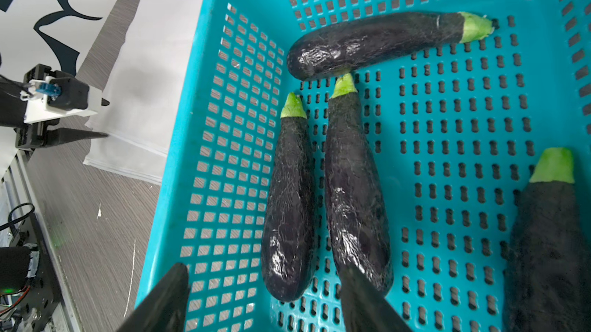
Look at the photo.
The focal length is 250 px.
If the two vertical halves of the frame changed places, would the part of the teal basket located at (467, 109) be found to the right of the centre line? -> No
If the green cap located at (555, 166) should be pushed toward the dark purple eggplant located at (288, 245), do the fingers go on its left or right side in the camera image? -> Right
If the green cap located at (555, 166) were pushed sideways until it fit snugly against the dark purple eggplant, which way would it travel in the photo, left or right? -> Left
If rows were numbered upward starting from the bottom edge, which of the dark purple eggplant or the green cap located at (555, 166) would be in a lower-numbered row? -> The dark purple eggplant
